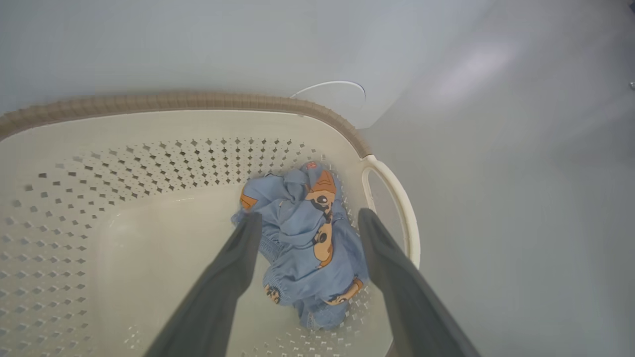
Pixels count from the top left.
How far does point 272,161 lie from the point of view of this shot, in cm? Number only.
27.6
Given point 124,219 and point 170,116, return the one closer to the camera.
point 170,116
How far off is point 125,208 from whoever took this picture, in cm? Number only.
26.7
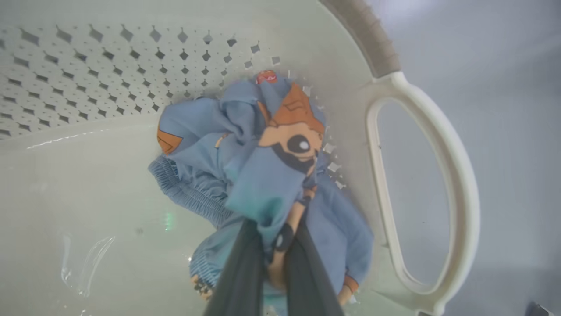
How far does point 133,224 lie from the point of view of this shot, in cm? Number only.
20.3
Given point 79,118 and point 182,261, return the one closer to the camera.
point 79,118
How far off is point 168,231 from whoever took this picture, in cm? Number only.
21.2
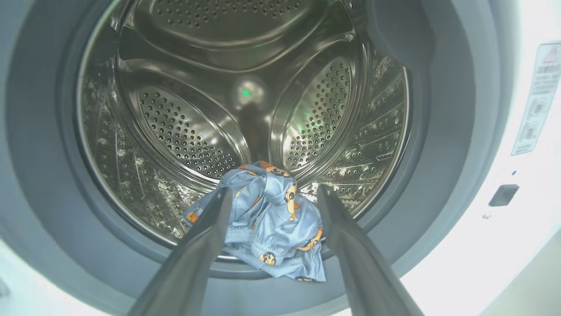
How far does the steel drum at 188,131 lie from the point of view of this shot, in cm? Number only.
46.2
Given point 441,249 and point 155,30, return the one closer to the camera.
point 441,249
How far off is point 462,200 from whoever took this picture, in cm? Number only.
16.9
